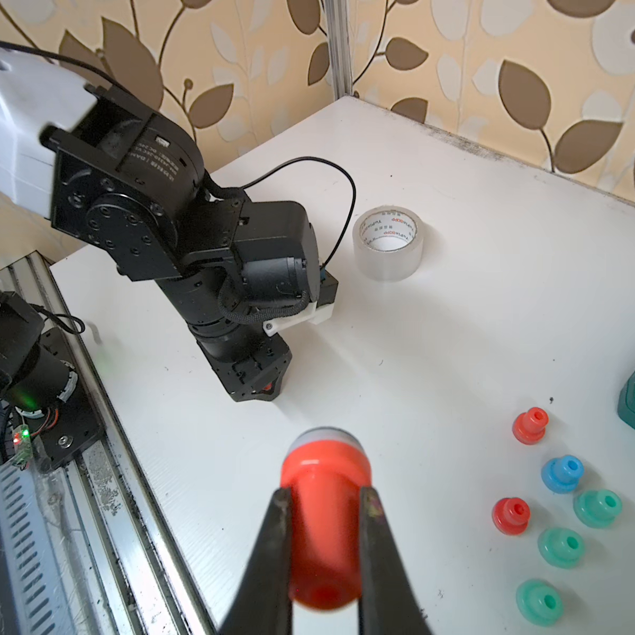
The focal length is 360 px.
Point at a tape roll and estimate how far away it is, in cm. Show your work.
Location: (388, 232)
Edges: (389, 205), (389, 281)
Apparent size = 281 - 205 = 76 px
True size ≈ 10.8 cm
Distance = focal length × true size / apparent size = 360 × 10.8 / 76 = 51.2 cm
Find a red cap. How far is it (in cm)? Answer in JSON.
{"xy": [529, 424], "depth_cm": 33.6}
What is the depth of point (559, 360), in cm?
39.7
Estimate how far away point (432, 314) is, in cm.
45.6
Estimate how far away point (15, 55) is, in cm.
19.4
